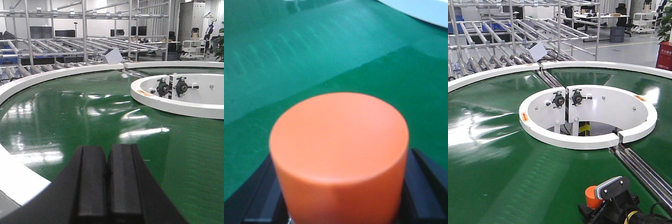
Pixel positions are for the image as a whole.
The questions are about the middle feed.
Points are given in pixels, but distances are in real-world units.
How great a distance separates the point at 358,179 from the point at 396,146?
0.055ft

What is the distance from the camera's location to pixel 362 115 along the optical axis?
8.5 centimetres

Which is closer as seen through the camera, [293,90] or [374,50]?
[293,90]

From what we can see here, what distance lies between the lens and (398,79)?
1.051 ft

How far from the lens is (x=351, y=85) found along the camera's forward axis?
319mm

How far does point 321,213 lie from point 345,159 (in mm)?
19

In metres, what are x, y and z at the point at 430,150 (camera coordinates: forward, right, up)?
(0.242, 0.100, -0.041)

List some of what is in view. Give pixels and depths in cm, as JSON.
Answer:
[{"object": "capacitor", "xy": [339, 149], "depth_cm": 7.2}]

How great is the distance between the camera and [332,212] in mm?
72

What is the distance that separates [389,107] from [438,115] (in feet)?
0.69

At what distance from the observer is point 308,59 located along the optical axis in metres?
0.38

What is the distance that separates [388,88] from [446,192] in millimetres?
243

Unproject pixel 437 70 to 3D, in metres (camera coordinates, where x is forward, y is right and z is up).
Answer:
(0.328, 0.147, 0.060)

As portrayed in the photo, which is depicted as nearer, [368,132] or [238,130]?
[368,132]

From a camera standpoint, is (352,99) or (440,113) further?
(440,113)

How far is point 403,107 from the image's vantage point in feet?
0.93

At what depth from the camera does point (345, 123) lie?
82 mm

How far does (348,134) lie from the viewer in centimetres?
7.7
